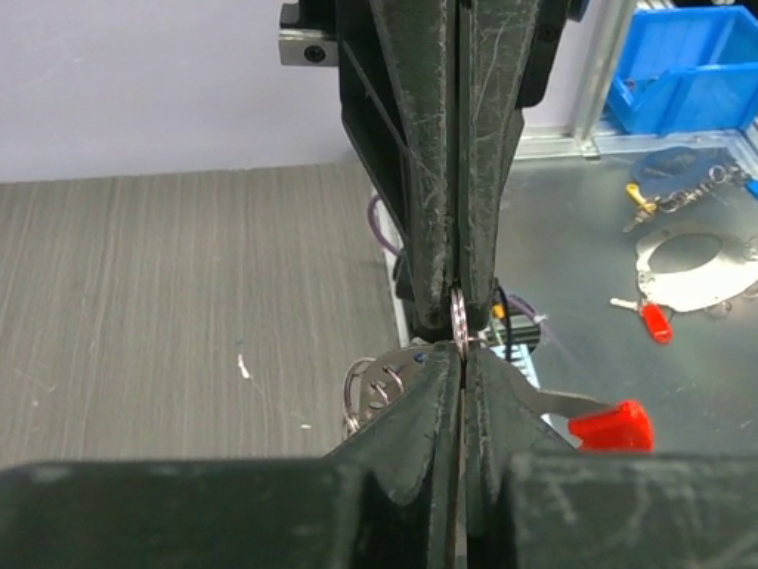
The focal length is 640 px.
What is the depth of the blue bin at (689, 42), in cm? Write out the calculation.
Real span ≈ 17.9 cm
Edge pixels: (699, 8), (706, 129)
Span in the image = √((706 − 699)² + (129 − 8)²) = 121 px
Distance from the camera = focal length × real span ÷ span in the image = 640 × 17.9 ÷ 121 = 94.7 cm
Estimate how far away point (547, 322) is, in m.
0.682
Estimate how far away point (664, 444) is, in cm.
60.6
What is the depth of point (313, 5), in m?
0.172
